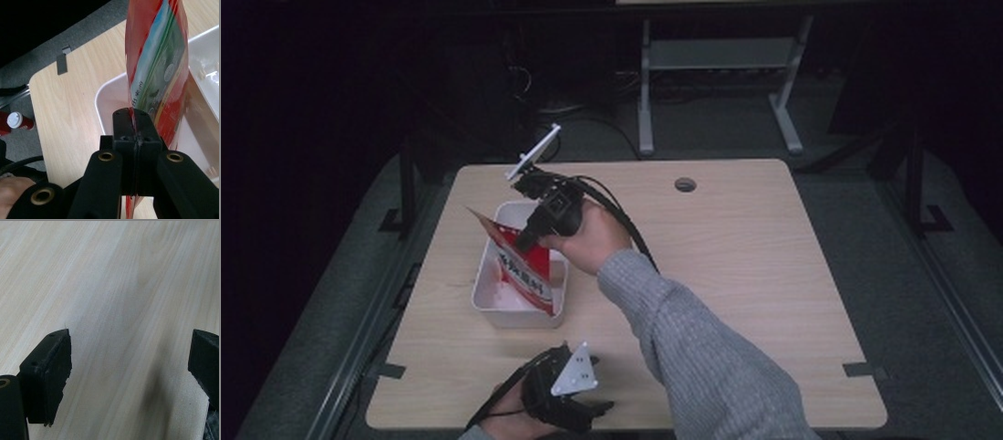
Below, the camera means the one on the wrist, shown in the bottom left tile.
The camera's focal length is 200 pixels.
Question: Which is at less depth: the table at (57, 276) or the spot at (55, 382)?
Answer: spot at (55, 382)

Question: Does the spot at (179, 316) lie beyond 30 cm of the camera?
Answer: Nope

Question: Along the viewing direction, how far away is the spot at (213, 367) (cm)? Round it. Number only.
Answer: 8

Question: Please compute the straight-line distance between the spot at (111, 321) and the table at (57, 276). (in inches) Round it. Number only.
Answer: 3

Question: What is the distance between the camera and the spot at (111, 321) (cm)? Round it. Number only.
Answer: 16

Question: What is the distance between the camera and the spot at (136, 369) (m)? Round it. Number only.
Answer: 0.14

